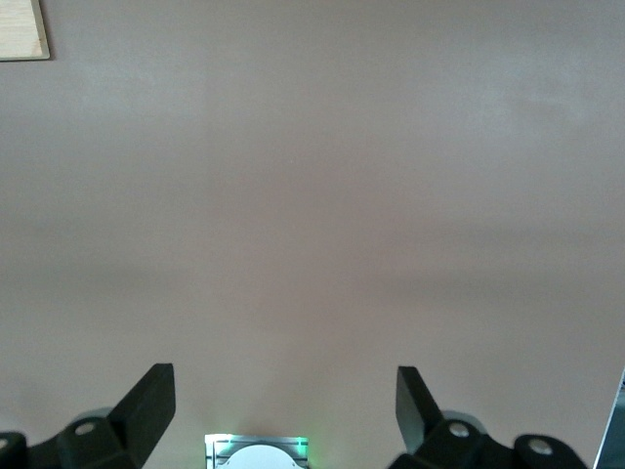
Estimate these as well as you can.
<question>how far away is the spot at (x=393, y=145) from the camera in this shot
Measure in cm.</question>
<answer>57.9 centimeters</answer>
<question>how far away is the spot at (x=145, y=109) from the camera in this shot
Measure in cm.</question>
<answer>56.2 centimeters</answer>
<question>how far away is the spot at (x=286, y=345) from the camera in this shot
Measure in cm.</question>
<answer>67.0 centimeters</answer>
<question>how far away is the spot at (x=4, y=237) from the camera in this shot
Measure in cm.</question>
<answer>61.1 centimeters</answer>
<question>how far away is the spot at (x=503, y=186) from the camera in this shot
Measure in cm.</question>
<answer>59.8 centimeters</answer>
<question>how far away is the spot at (x=391, y=213) from the camera in this shot
Measure in cm.</question>
<answer>60.8 centimeters</answer>
<question>From the spot at (x=393, y=145), how far is the spot at (x=503, y=186) (cm)?</question>
<answer>19.1 centimeters</answer>
<question>How far apart, point to point, are the spot at (x=4, y=237) and the spot at (x=286, y=345) (cm)?</question>
<answer>49.8 centimeters</answer>
